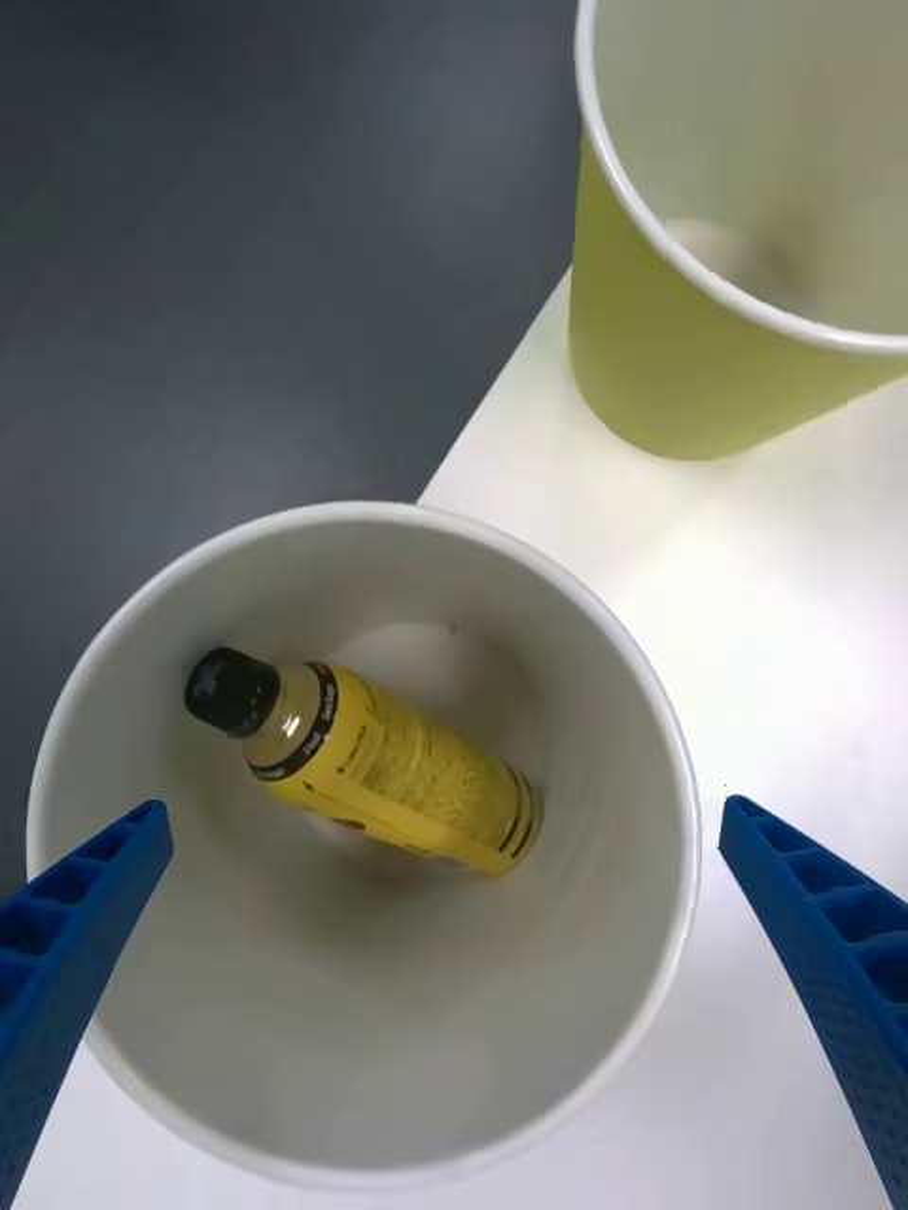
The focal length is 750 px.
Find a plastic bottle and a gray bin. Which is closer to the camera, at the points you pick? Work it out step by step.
Plastic bottle: pixel (369, 757), depth ≈ 31.2 cm
Gray bin: pixel (358, 1059), depth ≈ 27.2 cm
Depths: 27.2 < 31.2
Closer: gray bin
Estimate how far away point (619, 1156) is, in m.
0.431
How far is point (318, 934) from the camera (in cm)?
35.4
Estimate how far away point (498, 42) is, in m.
1.015
